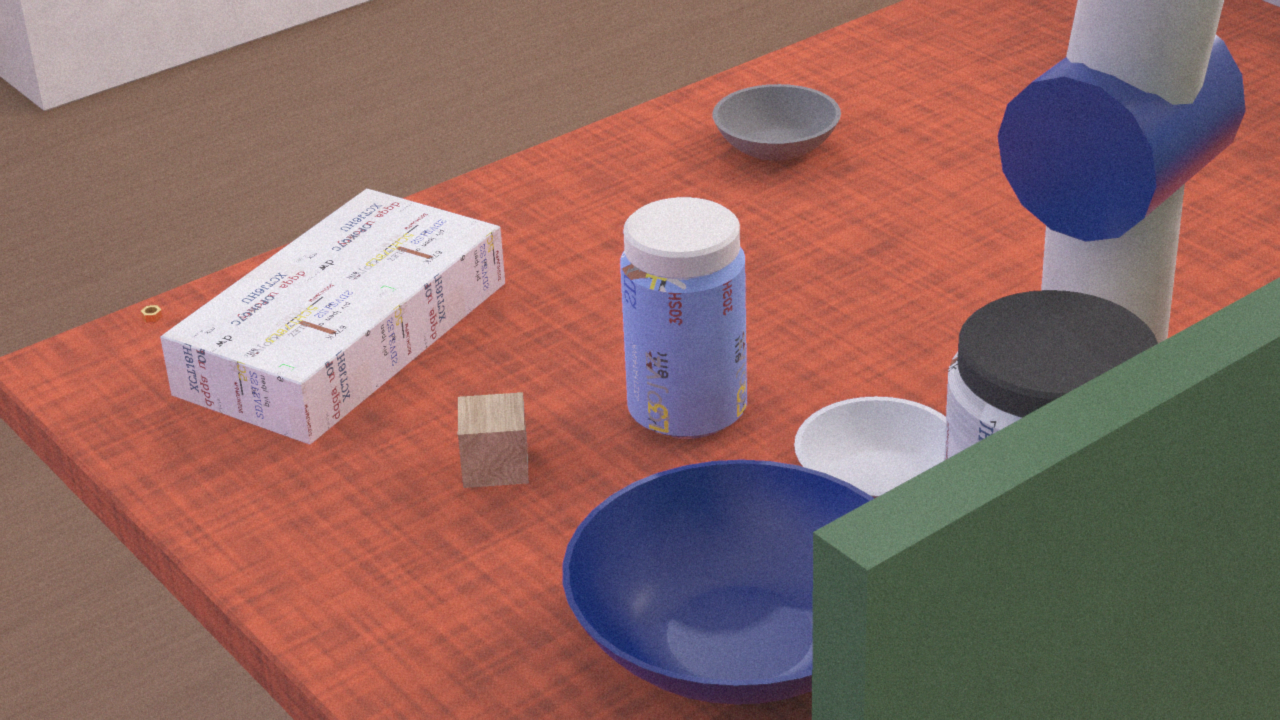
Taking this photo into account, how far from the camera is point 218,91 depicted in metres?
2.873

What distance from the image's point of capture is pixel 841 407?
107.2cm

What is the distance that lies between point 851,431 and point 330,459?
0.847 feet

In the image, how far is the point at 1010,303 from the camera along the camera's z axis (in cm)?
93.5

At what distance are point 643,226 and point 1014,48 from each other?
1.584 feet

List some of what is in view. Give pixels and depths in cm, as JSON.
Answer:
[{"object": "bowl", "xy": [707, 576], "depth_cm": 99.0}, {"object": "block", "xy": [492, 440], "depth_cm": 104.6}]

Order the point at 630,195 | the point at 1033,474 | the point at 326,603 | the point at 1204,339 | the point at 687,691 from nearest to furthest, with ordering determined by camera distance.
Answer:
the point at 1033,474 < the point at 1204,339 < the point at 687,691 < the point at 326,603 < the point at 630,195

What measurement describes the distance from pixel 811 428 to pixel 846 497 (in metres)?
0.086

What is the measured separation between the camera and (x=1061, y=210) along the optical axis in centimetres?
97.0

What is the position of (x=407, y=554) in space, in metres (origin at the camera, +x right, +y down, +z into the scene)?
(-0.109, 0.091, 1.019)

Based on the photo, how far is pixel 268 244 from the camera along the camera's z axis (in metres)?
2.536

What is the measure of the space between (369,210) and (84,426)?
203mm

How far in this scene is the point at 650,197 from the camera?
1.291 m

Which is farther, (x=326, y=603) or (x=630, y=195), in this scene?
(x=630, y=195)

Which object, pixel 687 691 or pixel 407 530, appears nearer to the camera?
pixel 687 691

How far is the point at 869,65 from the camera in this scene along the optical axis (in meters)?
1.425

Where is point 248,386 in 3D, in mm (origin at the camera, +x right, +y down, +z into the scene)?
(-197, 13, 1097)

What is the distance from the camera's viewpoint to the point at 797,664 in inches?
36.97
